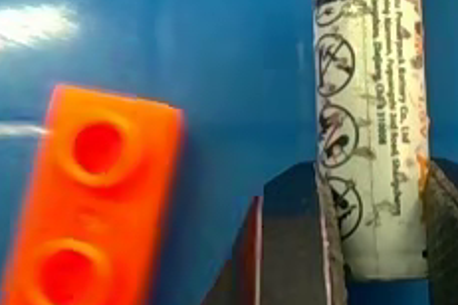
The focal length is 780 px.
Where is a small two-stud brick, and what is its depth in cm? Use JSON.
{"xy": [80, 220], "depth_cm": 9.4}
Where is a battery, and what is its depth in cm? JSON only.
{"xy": [369, 84], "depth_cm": 9.4}
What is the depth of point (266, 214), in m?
0.084
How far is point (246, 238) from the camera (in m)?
0.081
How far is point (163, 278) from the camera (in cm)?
10.2
